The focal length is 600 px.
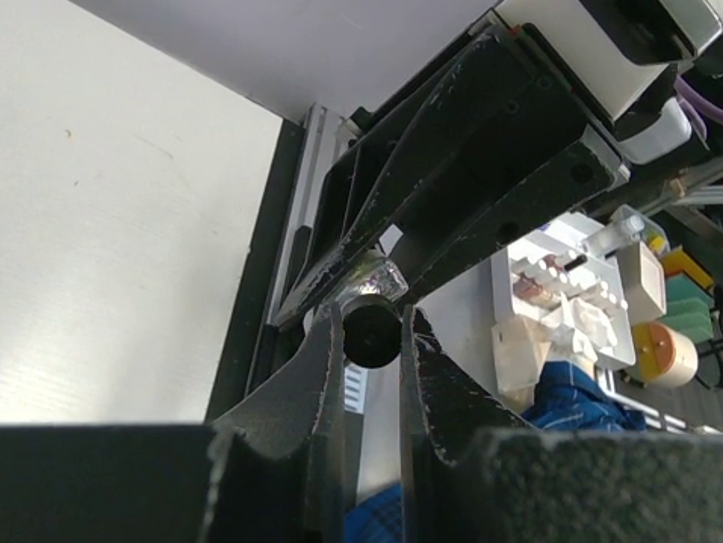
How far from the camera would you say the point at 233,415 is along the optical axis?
86 millimetres

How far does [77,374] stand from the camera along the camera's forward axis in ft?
1.66

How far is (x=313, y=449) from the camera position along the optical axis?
69mm

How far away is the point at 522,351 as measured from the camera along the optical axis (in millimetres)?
766

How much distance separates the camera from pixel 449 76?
0.645 ft

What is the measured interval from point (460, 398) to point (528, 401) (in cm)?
71.7

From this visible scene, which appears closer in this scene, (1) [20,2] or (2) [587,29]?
(2) [587,29]

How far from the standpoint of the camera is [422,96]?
0.22 m

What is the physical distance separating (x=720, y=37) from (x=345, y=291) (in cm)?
14.0

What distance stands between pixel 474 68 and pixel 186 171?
0.52 meters

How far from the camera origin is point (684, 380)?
229.7 cm

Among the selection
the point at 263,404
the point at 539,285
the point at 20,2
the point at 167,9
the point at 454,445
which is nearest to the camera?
the point at 454,445

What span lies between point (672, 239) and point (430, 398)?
3.17m

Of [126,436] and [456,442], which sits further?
[456,442]

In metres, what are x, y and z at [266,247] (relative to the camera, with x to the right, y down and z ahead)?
(-0.106, -0.028, 0.674)

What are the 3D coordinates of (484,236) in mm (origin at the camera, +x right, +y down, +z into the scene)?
(45, -13, 215)

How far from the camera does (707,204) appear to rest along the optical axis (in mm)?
2894

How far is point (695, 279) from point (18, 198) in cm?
271.2

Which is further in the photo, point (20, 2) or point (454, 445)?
point (20, 2)

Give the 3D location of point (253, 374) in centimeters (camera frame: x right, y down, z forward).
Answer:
(-10.6, 10.1, 59.3)

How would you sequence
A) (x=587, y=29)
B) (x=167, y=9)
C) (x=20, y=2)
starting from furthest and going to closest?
(x=167, y=9)
(x=20, y=2)
(x=587, y=29)

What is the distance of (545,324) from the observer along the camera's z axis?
79.0 centimetres

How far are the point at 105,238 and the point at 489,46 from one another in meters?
0.48
